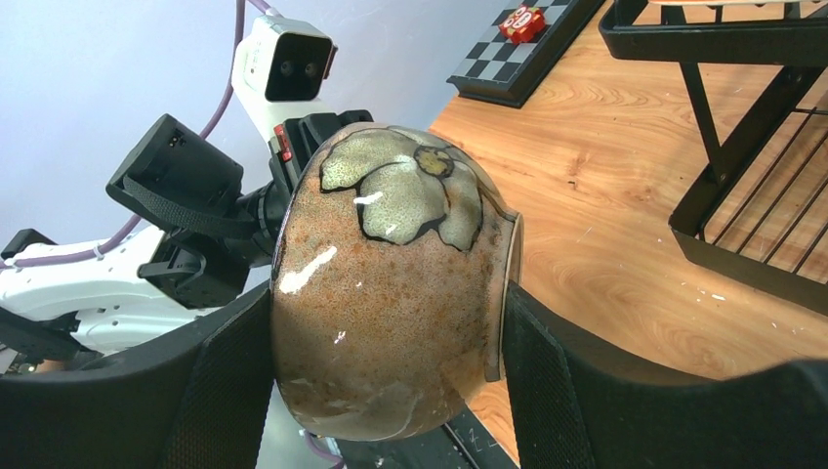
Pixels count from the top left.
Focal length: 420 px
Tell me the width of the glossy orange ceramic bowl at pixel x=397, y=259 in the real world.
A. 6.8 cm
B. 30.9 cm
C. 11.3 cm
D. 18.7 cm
A

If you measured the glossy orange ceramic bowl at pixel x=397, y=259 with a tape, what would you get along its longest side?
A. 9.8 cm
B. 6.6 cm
A

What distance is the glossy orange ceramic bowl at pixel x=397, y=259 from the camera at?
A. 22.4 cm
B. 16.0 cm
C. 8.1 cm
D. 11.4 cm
D

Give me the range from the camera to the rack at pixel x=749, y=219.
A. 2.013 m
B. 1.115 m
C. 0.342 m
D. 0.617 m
C

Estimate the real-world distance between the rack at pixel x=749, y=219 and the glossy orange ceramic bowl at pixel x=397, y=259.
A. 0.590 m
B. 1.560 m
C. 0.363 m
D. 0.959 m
C

